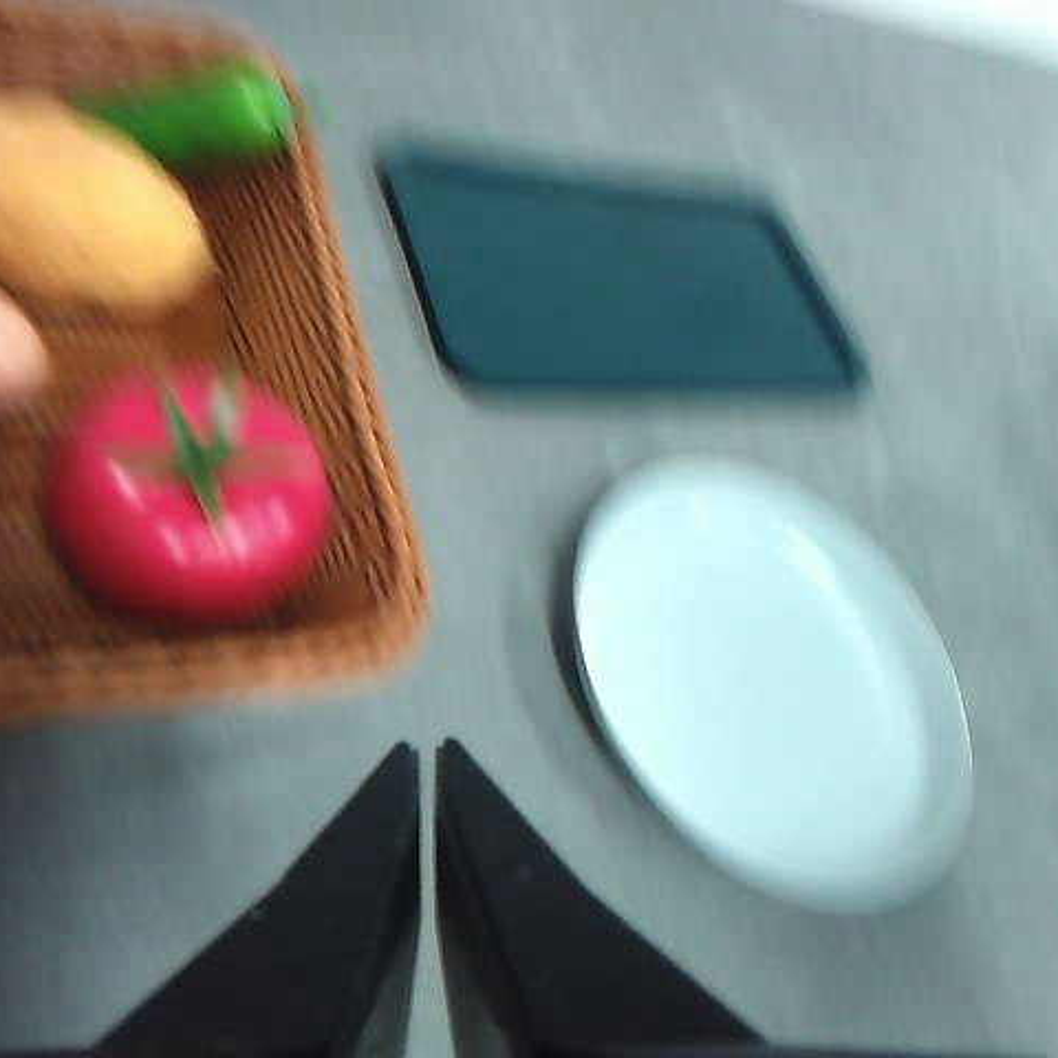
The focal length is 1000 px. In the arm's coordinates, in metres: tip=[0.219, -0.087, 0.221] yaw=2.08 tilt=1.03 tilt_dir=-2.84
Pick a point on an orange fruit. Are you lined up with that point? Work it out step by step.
Orange fruit: at (60, 197)
Spot straight below the gripper: (193, 1052)
Offset right in the image: about -0.087 m
Offset up in the image: about 0.233 m
Image right, in the arm's axes = (cos(yaw), sin(yaw)) = (cos(2.08), sin(2.08)) = (-0.487, 0.873)
Image up, in the arm's axes = (-sin(yaw), cos(yaw)) = (-0.873, -0.487)
Move = offset right * image right + offset up * image up = -0.087 * (-0.487, 0.873) + 0.233 * (-0.873, -0.487) = (-0.161, -0.189) m
New position = tip + move = (0.219, -0.087) + (-0.161, -0.189) = (0.058, -0.276) m
Distance to move = sqrt((-0.161)^2 + (-0.189)^2) = 0.248 m
Lined up (within 0.02 m)? 0.248 >= 0.02, so no
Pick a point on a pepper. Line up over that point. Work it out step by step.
Pepper: at (199, 113)
Spot straight below the gripper: (193, 1052)
Offset right in the image: about -0.051 m
Offset up in the image: about 0.300 m
Image right, in the arm's axes = (cos(yaw), sin(yaw)) = (cos(2.08), sin(2.08)) = (-0.487, 0.873)
Image up, in the arm's axes = (-sin(yaw), cos(yaw)) = (-0.873, -0.487)
Move = offset right * image right + offset up * image up = -0.051 * (-0.487, 0.873) + 0.300 * (-0.873, -0.487) = (-0.237, -0.191) m
New position = tip + move = (0.219, -0.087) + (-0.237, -0.191) = (-0.018, -0.278) m
Distance to move = sqrt((-0.237)^2 + (-0.191)^2) = 0.304 m
Lined up already (within 0.02 m)? 0.304 >= 0.02, so no
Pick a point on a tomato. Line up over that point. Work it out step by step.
Tomato: at (190, 490)
Spot straight below the gripper: (193, 1052)
Offset right in the image: about -0.031 m
Offset up in the image: about 0.125 m
Image right, in the arm's axes = (cos(yaw), sin(yaw)) = (cos(2.08), sin(2.08)) = (-0.487, 0.873)
Image up, in the arm's axes = (-sin(yaw), cos(yaw)) = (-0.873, -0.487)
Move = offset right * image right + offset up * image up = -0.031 * (-0.487, 0.873) + 0.125 * (-0.873, -0.487) = (-0.094, -0.088) m
New position = tip + move = (0.219, -0.087) + (-0.094, -0.088) = (0.125, -0.175) m
Distance to move = sqrt((-0.094)^2 + (-0.088)^2) = 0.129 m
Lined up already (within 0.02 m)? 0.129 >= 0.02, so no
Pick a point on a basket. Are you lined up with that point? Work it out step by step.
Basket: at (358, 472)
Spot straight below the gripper: (193, 1052)
Offset right in the image: about 0.021 m
Offset up in the image: about 0.160 m
Image right, in the arm's axes = (cos(yaw), sin(yaw)) = (cos(2.08), sin(2.08)) = (-0.487, 0.873)
Image up, in the arm's axes = (-sin(yaw), cos(yaw)) = (-0.873, -0.487)
Move = offset right * image right + offset up * image up = 0.021 * (-0.487, 0.873) + 0.160 * (-0.873, -0.487) = (-0.150, -0.060) m
New position = tip + move = (0.219, -0.087) + (-0.150, -0.060) = (0.069, -0.147) m
Distance to move = sqrt((-0.150)^2 + (-0.060)^2) = 0.162 m
Lined up (within 0.02 m)? 0.162 >= 0.02, so no
